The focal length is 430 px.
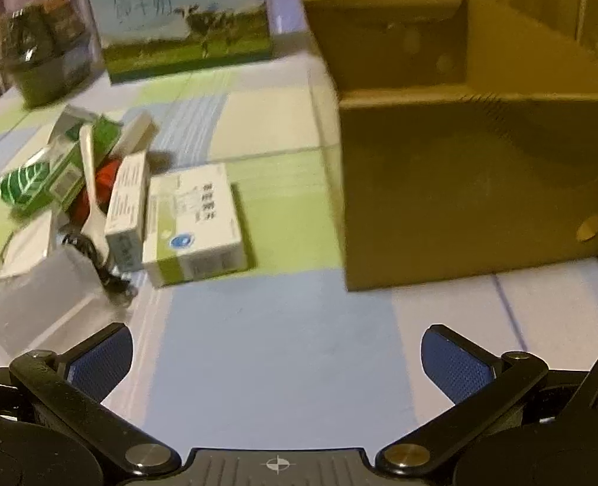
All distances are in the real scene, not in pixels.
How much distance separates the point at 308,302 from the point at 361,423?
92 mm

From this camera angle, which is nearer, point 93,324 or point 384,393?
point 384,393

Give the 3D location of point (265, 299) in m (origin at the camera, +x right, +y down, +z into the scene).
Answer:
(-0.022, 0.037, 0.286)

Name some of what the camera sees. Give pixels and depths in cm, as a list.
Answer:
- cardboard box (468, 180): 23.1 cm
- medicine box (196, 227): 31.1 cm

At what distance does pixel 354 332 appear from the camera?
0.259 meters

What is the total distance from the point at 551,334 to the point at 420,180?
0.420ft

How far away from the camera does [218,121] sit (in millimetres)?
497

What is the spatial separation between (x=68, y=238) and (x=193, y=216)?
99mm

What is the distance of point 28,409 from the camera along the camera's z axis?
0.074m

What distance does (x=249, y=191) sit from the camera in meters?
0.385

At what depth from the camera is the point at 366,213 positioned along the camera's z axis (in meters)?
0.243

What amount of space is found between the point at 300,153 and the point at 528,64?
0.242 m

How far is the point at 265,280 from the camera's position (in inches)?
11.81

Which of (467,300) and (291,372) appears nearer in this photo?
(291,372)

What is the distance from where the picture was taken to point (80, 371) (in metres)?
0.090

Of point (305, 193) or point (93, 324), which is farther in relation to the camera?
point (305, 193)

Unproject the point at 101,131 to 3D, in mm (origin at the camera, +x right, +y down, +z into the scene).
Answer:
(-190, -106, 388)

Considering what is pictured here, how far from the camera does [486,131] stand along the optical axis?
0.210m
